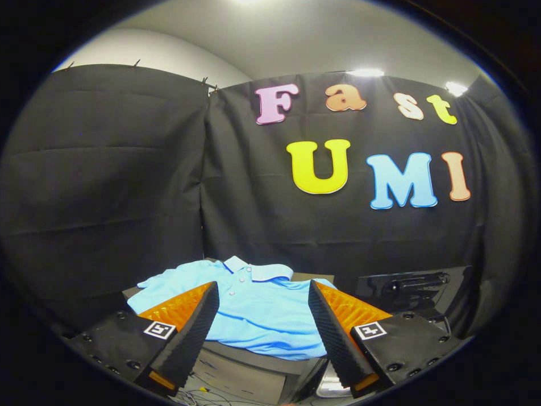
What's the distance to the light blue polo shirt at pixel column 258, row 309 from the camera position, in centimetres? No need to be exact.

The depth is 24 cm.

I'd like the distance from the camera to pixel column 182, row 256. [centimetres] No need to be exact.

It's roughly 87 cm from the lens.

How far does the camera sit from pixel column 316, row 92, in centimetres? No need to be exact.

The depth is 92 cm.

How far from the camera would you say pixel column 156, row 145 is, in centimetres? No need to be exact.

It's roughly 78 cm from the lens.

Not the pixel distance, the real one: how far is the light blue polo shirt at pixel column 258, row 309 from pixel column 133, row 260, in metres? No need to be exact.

Just about 0.76 m.

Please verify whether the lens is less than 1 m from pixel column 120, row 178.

Yes

